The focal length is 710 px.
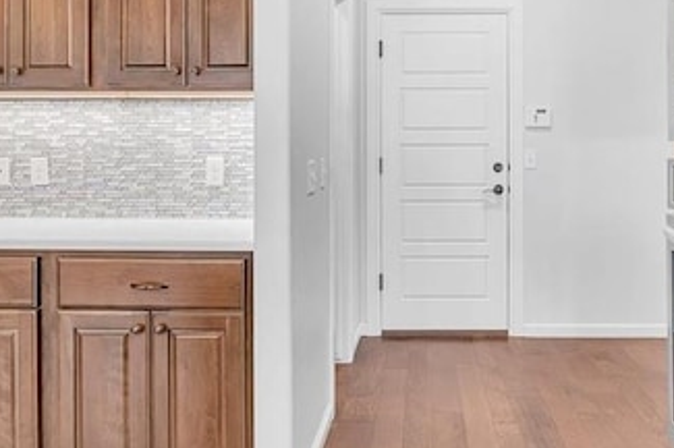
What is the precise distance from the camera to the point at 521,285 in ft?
14.1

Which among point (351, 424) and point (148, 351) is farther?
point (351, 424)

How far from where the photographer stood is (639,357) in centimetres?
384

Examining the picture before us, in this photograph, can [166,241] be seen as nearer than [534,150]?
Yes

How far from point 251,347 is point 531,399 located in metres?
1.61

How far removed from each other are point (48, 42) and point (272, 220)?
1.15 meters

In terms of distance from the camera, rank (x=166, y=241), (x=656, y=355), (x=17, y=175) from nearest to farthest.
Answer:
(x=166, y=241) → (x=17, y=175) → (x=656, y=355)

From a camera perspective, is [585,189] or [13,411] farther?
[585,189]

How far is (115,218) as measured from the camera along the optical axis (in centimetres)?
297

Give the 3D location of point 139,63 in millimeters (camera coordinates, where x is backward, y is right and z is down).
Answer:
(-2591, -695, -580)

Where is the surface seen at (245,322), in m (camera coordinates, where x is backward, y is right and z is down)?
(-2.31, -0.28, 0.30)

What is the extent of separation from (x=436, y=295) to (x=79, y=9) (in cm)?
266

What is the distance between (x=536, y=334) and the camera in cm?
431

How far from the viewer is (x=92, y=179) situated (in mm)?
2994

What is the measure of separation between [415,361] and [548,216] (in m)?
1.22

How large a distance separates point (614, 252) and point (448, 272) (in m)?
1.04

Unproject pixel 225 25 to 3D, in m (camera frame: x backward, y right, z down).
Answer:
(-2.50, -0.39, -0.70)

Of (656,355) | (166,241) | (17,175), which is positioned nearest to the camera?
(166,241)

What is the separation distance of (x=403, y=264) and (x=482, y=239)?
0.51 meters

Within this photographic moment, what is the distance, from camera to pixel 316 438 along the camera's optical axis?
2764 millimetres

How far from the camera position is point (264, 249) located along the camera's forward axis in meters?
2.23

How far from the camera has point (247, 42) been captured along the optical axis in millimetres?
2500

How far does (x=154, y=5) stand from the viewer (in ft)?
8.35
